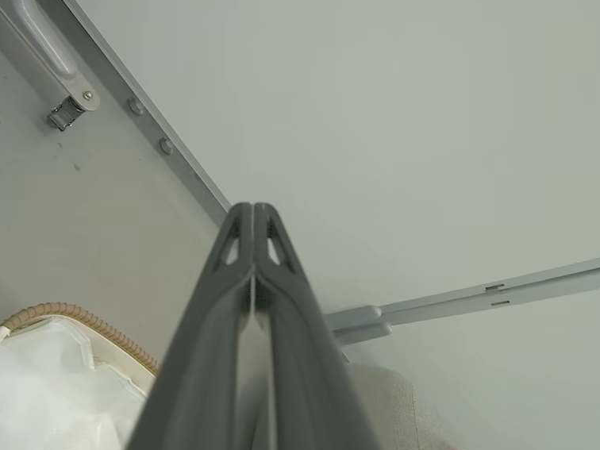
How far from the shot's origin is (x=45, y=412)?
1.283 ft

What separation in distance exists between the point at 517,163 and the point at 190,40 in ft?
1.872

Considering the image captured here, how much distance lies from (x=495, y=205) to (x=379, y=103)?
0.290 meters

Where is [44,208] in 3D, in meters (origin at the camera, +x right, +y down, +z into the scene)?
(-0.363, -0.022, 0.501)

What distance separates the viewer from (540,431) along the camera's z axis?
48.02 inches

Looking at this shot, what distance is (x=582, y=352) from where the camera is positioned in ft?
3.181

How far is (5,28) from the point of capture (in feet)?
1.643

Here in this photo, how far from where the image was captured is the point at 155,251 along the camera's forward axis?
0.677 metres

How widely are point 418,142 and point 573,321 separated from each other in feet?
1.852

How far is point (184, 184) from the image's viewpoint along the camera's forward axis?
0.804 metres

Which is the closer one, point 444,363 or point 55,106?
point 55,106

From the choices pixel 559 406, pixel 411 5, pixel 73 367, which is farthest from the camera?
pixel 559 406

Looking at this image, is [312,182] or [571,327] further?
[571,327]

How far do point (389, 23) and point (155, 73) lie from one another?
38.4 cm

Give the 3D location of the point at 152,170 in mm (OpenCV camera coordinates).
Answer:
(-289, -108, 726)

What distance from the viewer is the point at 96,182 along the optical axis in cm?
59.7

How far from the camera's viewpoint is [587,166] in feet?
2.200

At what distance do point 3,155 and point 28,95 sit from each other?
4.63 inches

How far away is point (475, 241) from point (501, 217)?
0.229 ft

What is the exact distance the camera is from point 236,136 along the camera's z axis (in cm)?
69.0

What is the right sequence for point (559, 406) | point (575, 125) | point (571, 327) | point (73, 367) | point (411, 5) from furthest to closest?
point (559, 406)
point (571, 327)
point (575, 125)
point (411, 5)
point (73, 367)

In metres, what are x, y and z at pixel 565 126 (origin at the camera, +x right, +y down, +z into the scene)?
(0.401, -0.151, 0.629)
